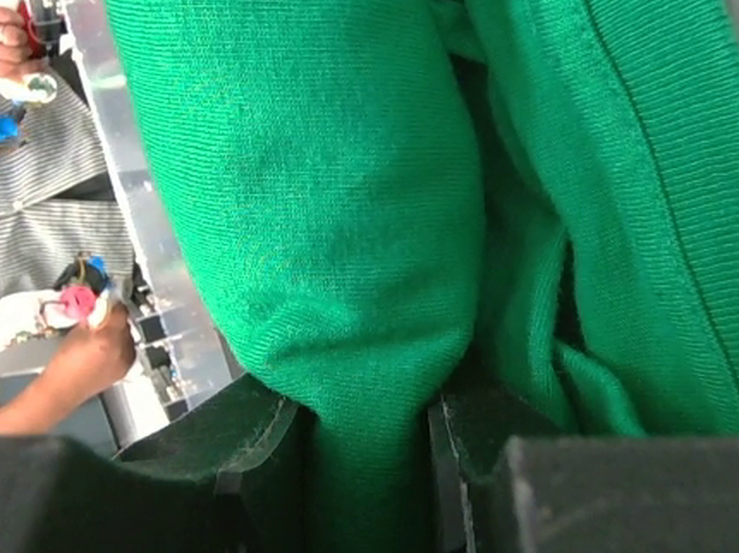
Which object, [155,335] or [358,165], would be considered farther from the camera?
[155,335]

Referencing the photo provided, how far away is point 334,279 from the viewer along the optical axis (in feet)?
0.308

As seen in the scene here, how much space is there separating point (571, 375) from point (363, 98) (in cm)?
5.7

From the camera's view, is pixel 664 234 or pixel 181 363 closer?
pixel 664 234

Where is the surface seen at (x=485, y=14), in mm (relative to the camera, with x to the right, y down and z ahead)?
(19, -43, 108)

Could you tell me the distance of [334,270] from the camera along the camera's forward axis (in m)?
0.094

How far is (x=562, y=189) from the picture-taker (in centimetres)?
10.4

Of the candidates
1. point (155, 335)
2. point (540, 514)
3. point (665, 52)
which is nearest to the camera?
point (540, 514)

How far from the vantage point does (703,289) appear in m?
0.086

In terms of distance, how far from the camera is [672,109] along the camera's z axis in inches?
3.20

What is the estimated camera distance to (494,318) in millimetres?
120

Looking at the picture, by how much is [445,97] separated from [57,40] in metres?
1.072

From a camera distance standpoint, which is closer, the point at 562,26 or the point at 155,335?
the point at 562,26

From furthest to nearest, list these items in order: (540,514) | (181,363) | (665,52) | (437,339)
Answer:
(181,363) → (437,339) → (665,52) → (540,514)

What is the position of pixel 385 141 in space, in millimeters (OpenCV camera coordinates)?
(2, -19, 92)

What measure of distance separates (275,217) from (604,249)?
0.049 metres

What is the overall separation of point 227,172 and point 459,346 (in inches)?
1.69

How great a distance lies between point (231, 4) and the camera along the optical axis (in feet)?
0.283

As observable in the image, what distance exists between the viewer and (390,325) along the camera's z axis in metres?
0.097

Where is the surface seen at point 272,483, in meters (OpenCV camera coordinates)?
(-0.010, 0.021, 0.070)

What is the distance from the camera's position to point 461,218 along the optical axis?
102mm

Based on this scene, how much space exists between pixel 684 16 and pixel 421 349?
56 millimetres
